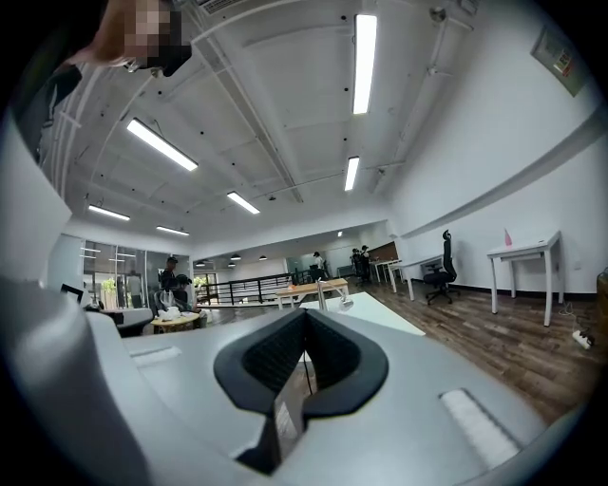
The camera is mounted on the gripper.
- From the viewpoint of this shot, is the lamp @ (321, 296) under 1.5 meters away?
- Yep
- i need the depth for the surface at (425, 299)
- 2.10 meters
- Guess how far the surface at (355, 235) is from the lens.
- 5.33 meters
